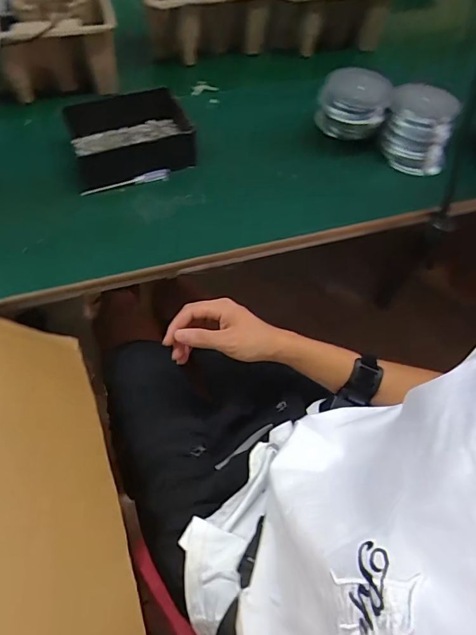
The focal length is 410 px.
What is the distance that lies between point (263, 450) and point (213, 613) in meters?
0.164

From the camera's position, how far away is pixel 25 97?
2.123ft

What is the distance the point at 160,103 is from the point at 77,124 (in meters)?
0.125

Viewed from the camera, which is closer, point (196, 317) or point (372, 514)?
point (372, 514)

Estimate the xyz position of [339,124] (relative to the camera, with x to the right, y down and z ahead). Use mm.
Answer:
(151, -286, 609)

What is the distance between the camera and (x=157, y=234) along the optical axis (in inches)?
22.95

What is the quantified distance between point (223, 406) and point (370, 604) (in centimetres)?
38.7

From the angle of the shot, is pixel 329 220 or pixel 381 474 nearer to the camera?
pixel 381 474

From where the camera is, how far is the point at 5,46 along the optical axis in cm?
57.1

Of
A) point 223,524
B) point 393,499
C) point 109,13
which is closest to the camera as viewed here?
point 393,499

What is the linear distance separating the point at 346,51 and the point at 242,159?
481 mm

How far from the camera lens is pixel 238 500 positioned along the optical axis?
1.477 ft

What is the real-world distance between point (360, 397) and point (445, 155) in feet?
1.305

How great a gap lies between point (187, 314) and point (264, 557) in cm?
26.0

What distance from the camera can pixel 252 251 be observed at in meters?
0.537

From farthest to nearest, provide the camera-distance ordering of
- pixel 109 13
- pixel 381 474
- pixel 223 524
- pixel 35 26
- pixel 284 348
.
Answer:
pixel 109 13 → pixel 35 26 → pixel 284 348 → pixel 223 524 → pixel 381 474

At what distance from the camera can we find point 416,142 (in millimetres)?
604

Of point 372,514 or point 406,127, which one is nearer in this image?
point 372,514

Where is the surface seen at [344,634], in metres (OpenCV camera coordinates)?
(0.051, 0.151, 0.197)

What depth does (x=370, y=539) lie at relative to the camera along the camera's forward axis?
20.6 cm

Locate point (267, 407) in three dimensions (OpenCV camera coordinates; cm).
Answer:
(3.9, 12.1, 55.0)

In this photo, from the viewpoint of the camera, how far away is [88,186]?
1.833 ft

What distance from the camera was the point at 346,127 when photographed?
0.613 meters
